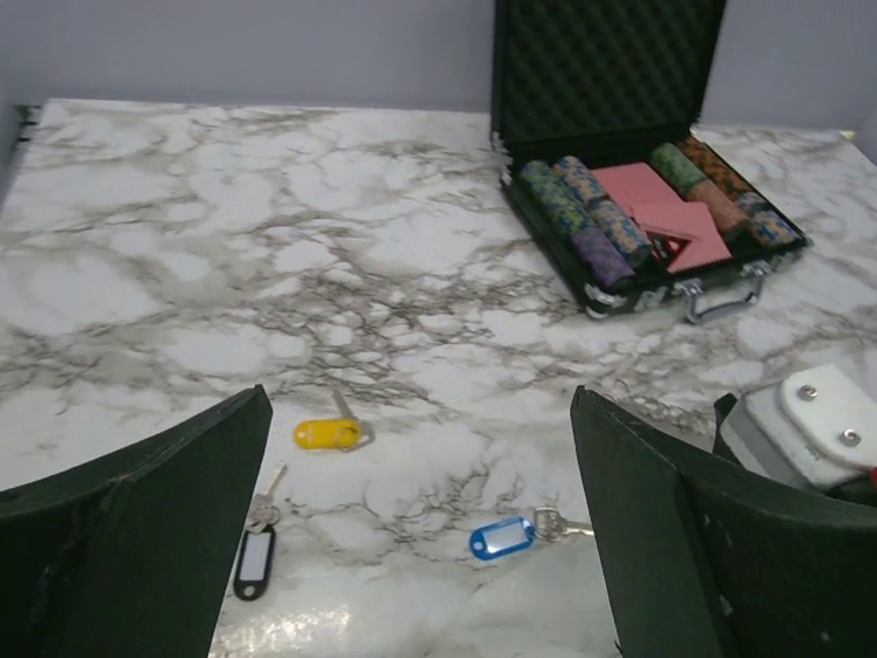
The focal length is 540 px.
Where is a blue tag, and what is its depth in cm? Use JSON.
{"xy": [503, 538], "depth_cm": 37.9}
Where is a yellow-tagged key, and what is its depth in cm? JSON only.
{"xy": [333, 432], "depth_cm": 40.2}
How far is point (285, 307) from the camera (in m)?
0.470
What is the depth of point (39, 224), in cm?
48.3
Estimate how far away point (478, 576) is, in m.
0.363
